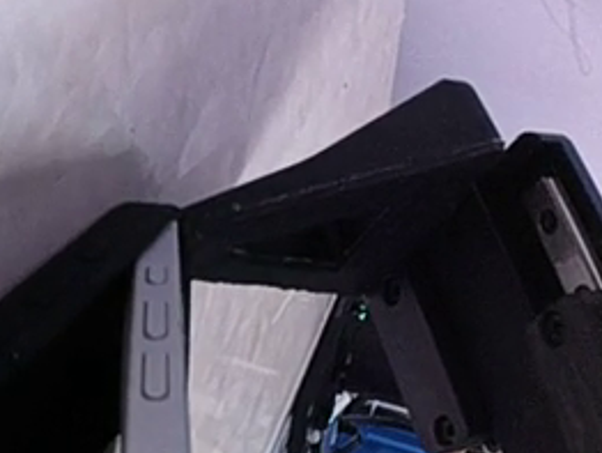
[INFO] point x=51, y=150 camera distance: 12 cm
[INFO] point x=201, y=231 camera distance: 16 cm
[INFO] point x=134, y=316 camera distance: 11 cm
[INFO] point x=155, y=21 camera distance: 14 cm
